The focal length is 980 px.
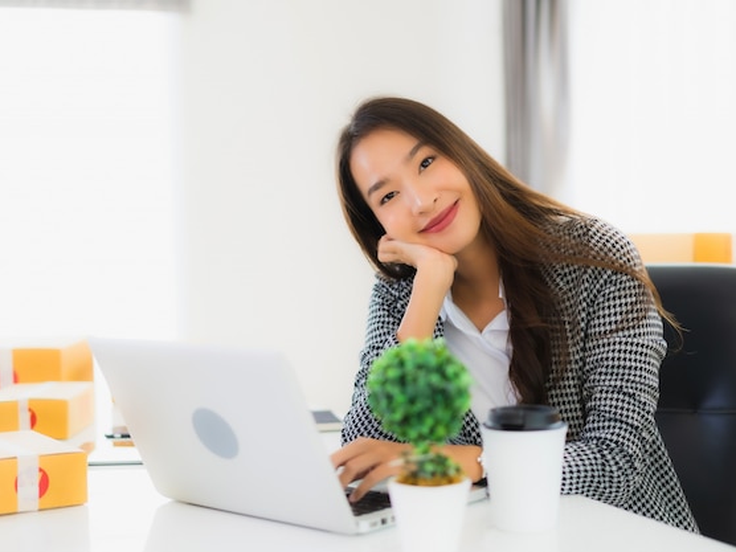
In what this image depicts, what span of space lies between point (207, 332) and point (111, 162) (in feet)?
2.60

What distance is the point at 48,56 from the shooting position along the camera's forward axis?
3.90 m

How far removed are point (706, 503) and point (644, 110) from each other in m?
2.40

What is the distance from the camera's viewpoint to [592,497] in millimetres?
1202

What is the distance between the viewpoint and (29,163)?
3.91 m

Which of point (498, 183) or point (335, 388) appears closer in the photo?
point (498, 183)

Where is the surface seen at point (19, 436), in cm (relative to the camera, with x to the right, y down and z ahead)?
(-45, 21, 125)

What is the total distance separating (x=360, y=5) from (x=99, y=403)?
1928 millimetres

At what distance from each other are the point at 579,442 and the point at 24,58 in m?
3.30

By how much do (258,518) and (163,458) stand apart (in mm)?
145

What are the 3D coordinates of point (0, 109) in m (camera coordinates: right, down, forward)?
(-1.46, -0.66, 3.88)

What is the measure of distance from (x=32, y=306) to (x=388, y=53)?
178cm

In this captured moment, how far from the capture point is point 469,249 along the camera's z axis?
1614 millimetres

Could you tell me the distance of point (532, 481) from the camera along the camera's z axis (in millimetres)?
930

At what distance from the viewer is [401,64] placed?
162 inches

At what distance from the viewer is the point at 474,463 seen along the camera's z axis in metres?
1.14

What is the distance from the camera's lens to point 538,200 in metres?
1.57

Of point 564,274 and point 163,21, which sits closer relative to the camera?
point 564,274

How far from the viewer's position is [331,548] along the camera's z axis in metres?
0.92

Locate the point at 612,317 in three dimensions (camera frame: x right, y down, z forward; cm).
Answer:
(35, 6, 139)

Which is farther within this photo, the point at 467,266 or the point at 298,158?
the point at 298,158
